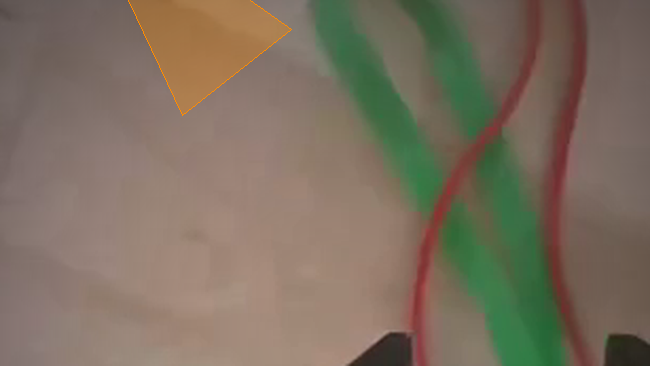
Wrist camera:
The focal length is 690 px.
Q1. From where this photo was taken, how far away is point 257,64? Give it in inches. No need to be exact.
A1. Around 4 in.

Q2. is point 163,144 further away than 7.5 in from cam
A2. no

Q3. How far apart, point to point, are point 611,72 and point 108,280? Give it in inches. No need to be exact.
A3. 3 in or so.

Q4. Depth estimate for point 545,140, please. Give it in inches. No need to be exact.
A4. That's 4 in.

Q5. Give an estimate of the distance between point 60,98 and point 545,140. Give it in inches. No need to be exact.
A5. About 3 in apart.

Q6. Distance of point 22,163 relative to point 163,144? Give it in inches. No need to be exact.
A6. Somewhere around 1 in.

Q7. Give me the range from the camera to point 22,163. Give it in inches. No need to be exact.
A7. It's 5 in away.

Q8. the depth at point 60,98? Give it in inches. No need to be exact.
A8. It's 5 in away.

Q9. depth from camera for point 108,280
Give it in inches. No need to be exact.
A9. 5 in.

